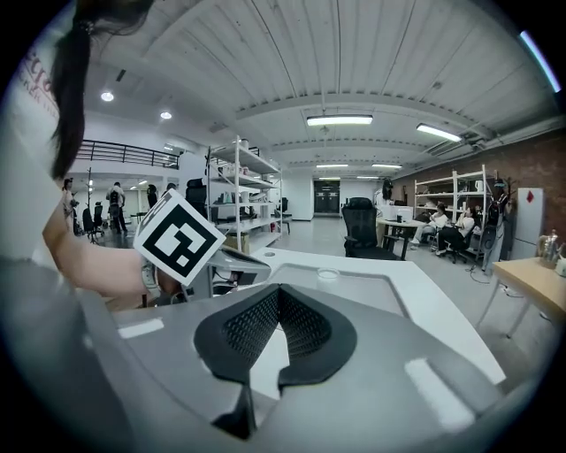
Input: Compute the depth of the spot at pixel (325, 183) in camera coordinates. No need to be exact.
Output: 18 ft
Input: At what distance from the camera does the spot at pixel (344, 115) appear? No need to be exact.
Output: 6 ft
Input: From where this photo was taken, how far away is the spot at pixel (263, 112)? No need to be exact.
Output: 6 ft
